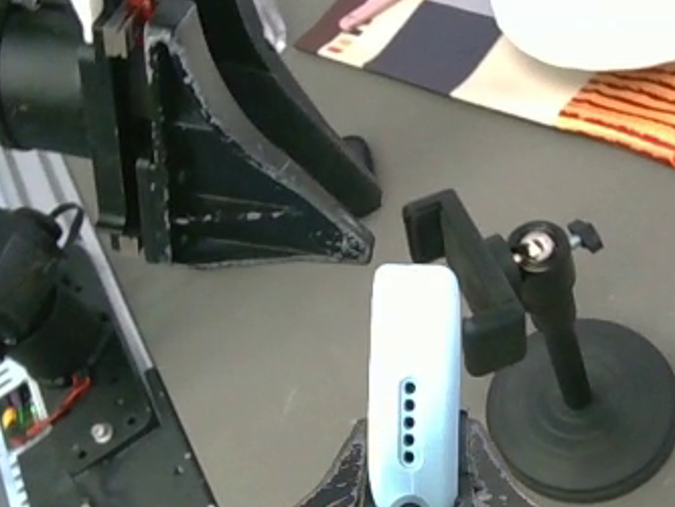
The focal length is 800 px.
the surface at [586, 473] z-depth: 416 millimetres
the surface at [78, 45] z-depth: 288 millimetres
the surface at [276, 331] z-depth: 568 millimetres
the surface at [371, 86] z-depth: 668 millimetres
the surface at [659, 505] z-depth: 402 millimetres
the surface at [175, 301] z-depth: 620 millimetres
